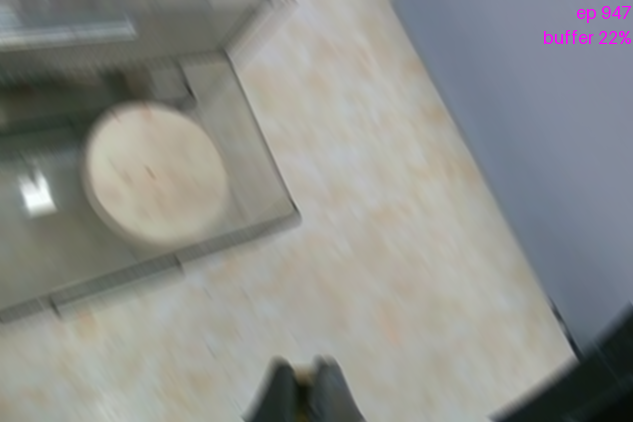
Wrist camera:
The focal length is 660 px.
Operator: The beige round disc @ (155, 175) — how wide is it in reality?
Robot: 8.7 centimetres
